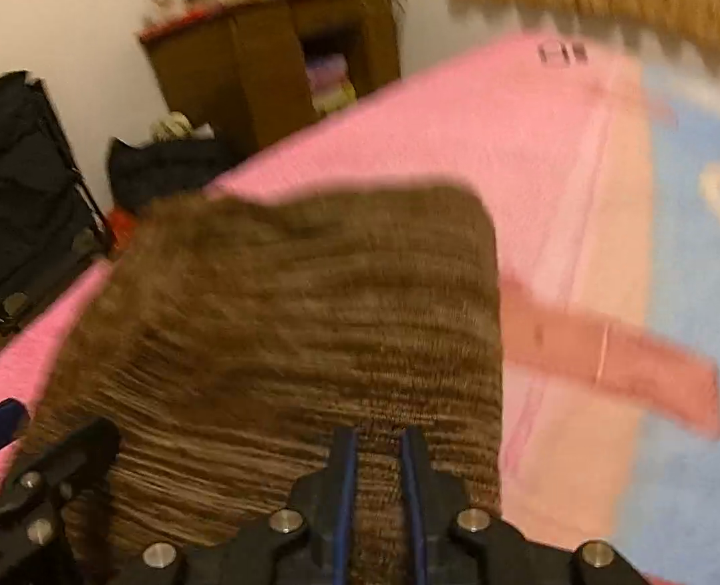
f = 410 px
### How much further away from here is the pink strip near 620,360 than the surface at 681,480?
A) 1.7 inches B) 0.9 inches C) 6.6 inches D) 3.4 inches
A)

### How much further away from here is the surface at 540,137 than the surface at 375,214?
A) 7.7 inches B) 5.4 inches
B)

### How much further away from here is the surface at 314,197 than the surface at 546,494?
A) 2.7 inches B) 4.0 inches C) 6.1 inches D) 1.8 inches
A)

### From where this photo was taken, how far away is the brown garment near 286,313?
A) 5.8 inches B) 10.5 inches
A)

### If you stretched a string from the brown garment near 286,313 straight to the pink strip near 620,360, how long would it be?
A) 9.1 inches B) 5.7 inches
B)

